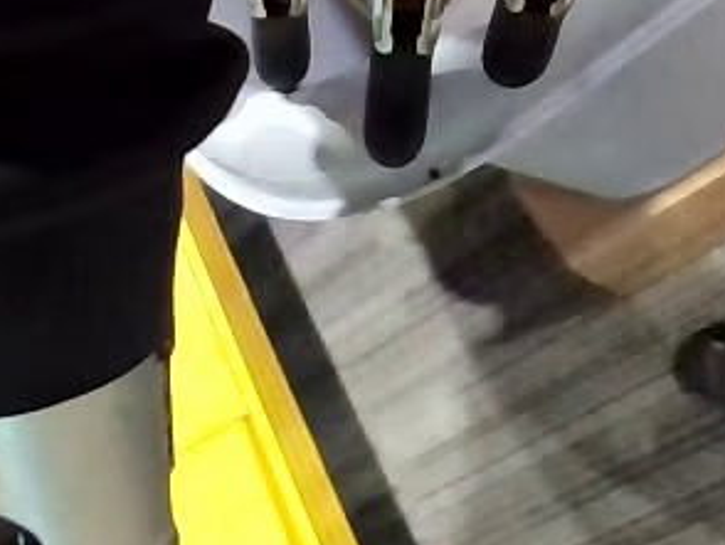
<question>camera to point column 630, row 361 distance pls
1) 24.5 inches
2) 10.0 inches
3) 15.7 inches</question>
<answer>1</answer>
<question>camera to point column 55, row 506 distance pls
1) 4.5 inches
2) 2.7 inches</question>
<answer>2</answer>
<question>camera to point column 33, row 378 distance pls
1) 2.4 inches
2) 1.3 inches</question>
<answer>1</answer>
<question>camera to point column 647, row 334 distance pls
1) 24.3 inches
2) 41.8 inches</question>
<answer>1</answer>
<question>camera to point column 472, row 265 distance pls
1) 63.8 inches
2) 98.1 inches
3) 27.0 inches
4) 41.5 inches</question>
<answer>3</answer>
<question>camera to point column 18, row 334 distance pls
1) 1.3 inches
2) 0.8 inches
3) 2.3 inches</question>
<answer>3</answer>
